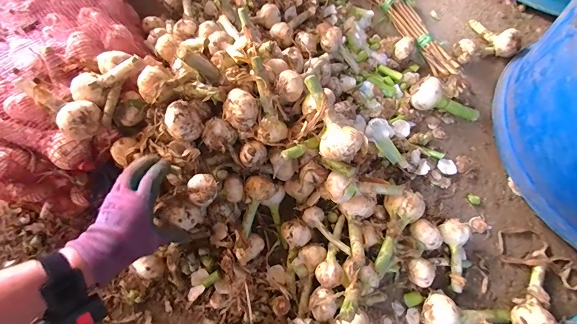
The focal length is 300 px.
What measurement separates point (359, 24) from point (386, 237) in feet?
1.651

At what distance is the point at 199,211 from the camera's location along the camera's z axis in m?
0.468

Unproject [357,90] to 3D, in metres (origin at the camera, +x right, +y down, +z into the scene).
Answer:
(0.139, -0.143, 0.608)

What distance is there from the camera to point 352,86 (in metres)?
0.615

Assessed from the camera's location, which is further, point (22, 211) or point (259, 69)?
point (22, 211)

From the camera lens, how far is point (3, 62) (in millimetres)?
464

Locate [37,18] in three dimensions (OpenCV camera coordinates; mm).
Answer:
(-428, -245, 519)

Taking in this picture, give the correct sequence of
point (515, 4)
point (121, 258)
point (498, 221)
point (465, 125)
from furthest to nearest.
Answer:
point (515, 4) → point (465, 125) → point (498, 221) → point (121, 258)

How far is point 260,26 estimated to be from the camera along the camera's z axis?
627 mm

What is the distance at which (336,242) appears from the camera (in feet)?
1.611

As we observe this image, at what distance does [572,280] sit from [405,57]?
50.9cm

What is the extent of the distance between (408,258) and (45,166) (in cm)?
58.7

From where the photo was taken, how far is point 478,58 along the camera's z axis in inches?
27.17

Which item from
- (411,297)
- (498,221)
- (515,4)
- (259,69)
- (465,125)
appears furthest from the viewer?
(515,4)

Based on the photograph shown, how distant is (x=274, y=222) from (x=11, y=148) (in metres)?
0.402

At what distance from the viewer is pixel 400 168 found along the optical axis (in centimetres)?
57.3

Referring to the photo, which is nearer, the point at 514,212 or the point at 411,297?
the point at 411,297

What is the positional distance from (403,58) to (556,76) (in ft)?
0.882

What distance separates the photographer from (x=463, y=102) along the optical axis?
62.4 cm

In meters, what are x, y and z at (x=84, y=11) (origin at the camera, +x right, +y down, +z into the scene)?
(-0.370, -0.273, 0.551)

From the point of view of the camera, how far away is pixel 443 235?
0.516 m

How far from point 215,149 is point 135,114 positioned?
133 mm
